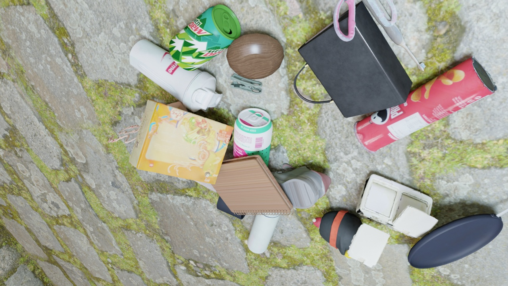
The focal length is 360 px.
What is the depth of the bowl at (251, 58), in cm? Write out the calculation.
Edge pixels: (226, 56), (284, 56)
Physical size ≈ 11.6 cm
Size in the image = 284 - 226 = 58 px
Depth = focal length × physical size / size in the image = 360 × 11.6 / 58 = 72.0 cm
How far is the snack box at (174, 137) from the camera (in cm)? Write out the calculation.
Edge pixels: (138, 132), (223, 159)
Physical size ≈ 20.1 cm
Size in the image = √((223 - 138)² + (159 - 132)²) = 89 px
Depth = focal length × physical size / size in the image = 360 × 20.1 / 89 = 81.3 cm
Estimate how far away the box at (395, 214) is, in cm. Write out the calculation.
Edge pixels: (402, 184), (370, 267)
Physical size ≈ 18.0 cm
Size in the image = √((402 - 370)² + (267 - 184)²) = 89 px
Depth = focal length × physical size / size in the image = 360 × 18.0 / 89 = 72.8 cm
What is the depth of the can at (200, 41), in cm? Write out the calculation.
Edge pixels: (175, 61), (235, 14)
Physical size ≈ 15.7 cm
Size in the image = √((235 - 175)² + (61 - 14)²) = 76 px
Depth = focal length × physical size / size in the image = 360 × 15.7 / 76 = 74.4 cm
